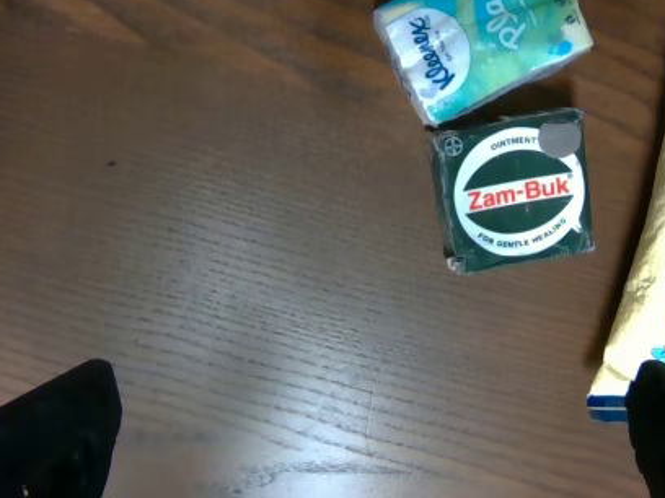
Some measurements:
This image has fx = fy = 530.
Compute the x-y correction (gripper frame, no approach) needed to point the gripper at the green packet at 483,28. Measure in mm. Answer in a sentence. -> The in-plane displacement from the gripper axis to the green packet at 483,28 amounts to 44 millimeters to the right and 44 millimeters up.
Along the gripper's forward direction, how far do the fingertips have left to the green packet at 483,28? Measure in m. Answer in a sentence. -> Measured along the approach axis, the fingertips are short of the green packet at 483,28 by 0.142 meters.
